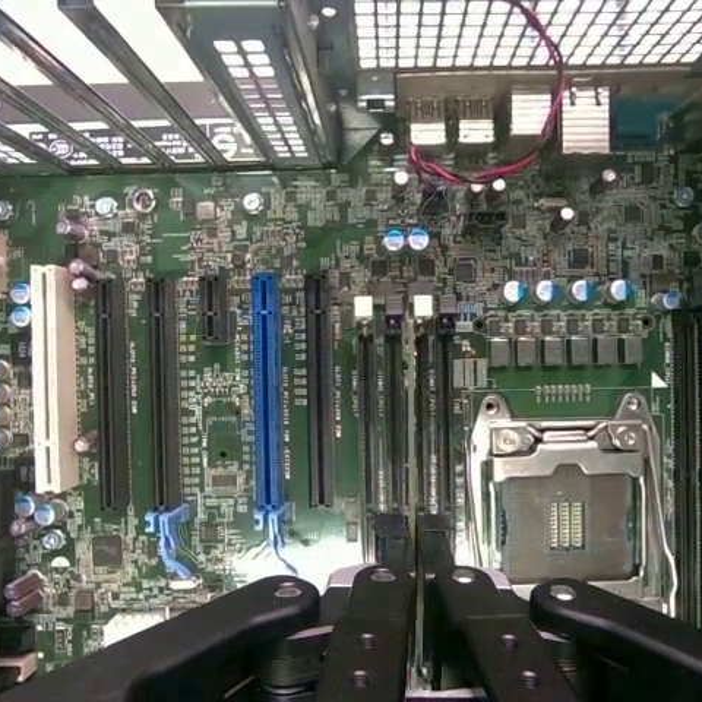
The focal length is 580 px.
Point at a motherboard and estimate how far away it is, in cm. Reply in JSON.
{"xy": [299, 361], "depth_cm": 22.8}
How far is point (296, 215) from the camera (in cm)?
22.9
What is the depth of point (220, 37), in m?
0.131
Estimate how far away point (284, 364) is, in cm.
22.9
